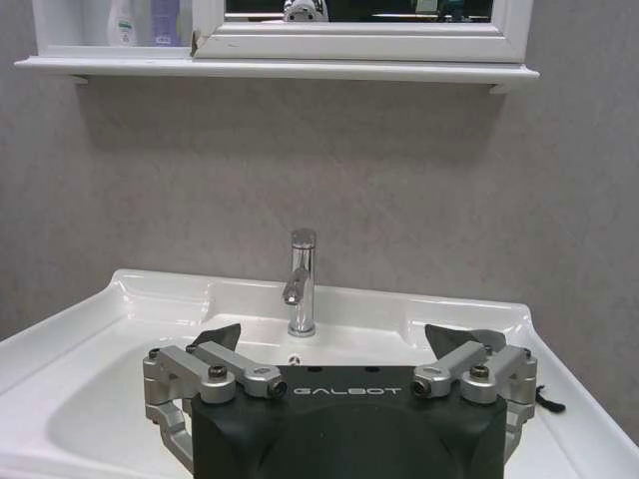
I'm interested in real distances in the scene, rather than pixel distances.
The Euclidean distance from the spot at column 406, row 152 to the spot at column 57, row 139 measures 656 millimetres.
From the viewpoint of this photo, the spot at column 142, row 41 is 625 millimetres away.
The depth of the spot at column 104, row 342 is 610 millimetres.
